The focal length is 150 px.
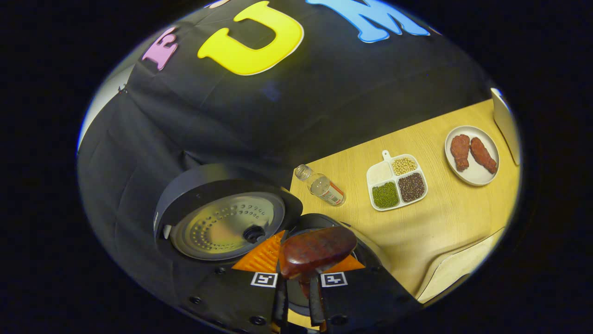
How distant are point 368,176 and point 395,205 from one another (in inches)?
5.45

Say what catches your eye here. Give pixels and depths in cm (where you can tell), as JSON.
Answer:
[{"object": "clear rice tray", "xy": [458, 273]}, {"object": "spoon", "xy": [317, 250]}, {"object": "lid", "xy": [222, 224]}, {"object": "small bottle", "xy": [324, 185], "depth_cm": 36.7}]

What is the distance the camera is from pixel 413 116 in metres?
0.386

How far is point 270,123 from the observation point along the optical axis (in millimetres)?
534

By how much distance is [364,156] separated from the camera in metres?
0.478

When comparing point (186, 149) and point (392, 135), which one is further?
point (186, 149)

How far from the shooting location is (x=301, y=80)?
0.380 meters

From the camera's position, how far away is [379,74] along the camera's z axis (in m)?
0.312

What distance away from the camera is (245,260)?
3.34 inches

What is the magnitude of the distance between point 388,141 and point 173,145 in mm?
1011

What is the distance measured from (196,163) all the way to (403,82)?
101.6cm

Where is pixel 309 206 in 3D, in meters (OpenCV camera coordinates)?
(0.044, 0.144, 0.523)

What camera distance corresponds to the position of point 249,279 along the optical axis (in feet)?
0.191

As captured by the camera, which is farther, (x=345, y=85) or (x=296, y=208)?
(x=345, y=85)

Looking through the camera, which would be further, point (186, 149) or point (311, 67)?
point (186, 149)

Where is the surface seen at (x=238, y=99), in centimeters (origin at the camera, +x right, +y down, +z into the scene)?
(-22.0, -30.2, 46.0)

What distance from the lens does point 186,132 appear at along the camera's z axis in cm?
55.0

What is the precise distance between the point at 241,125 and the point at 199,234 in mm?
507
